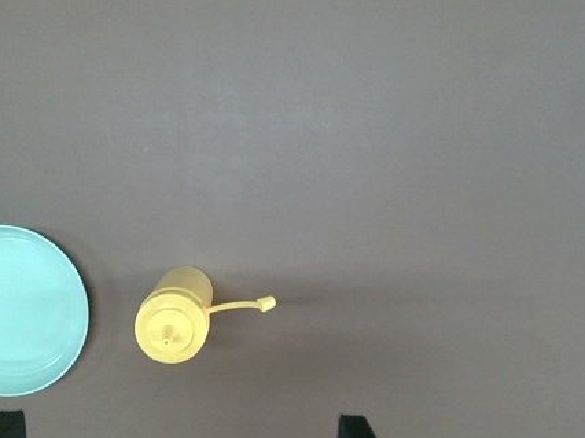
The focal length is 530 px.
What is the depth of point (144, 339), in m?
0.446
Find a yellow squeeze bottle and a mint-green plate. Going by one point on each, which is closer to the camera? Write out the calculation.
Yellow squeeze bottle: pixel (173, 313), depth ≈ 43.9 cm
Mint-green plate: pixel (3, 297), depth ≈ 61.8 cm
Compare the depths: 43.9 < 61.8
Closer to the camera: yellow squeeze bottle
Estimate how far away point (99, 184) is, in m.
0.607
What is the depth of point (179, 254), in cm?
60.9
